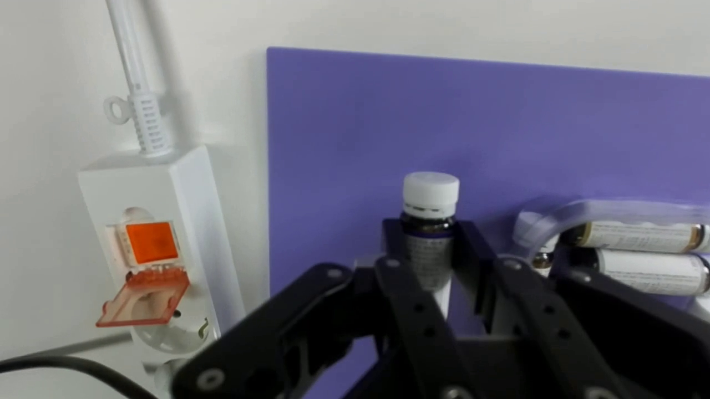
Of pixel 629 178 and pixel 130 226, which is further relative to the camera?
pixel 629 178

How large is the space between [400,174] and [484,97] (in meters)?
0.057

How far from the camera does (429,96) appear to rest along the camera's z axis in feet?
0.670

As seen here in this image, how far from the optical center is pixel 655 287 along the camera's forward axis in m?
0.213

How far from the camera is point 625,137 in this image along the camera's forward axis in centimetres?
20.9

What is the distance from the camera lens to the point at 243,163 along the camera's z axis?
220 mm

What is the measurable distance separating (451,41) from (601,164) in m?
0.103

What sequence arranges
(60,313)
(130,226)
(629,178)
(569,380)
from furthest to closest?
(60,313)
(629,178)
(130,226)
(569,380)

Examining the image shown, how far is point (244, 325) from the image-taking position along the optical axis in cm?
9.7

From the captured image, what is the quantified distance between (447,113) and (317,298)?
0.441 ft

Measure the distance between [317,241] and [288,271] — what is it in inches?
1.05

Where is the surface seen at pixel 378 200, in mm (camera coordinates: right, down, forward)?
(11, 0, 225)

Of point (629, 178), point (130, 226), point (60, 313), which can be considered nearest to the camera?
point (130, 226)

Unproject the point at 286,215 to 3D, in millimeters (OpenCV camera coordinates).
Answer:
(-40, 8, 229)

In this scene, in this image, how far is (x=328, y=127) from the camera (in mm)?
211

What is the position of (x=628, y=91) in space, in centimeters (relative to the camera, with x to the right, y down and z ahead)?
(13.4, -5.5, 20.1)

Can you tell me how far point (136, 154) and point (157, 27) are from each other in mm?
63

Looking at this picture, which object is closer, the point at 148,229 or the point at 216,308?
the point at 148,229

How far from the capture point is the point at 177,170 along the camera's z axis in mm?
186

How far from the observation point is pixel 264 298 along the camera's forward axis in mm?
250

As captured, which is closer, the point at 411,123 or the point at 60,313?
the point at 411,123

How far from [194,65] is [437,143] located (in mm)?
129

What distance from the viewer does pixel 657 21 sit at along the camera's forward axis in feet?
0.626
